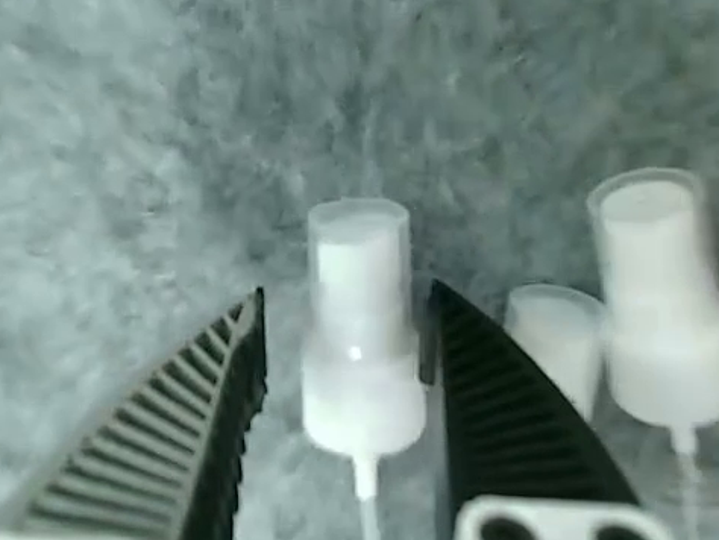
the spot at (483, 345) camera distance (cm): 11.3
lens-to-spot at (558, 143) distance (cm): 12.4
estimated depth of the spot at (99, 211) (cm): 12.3
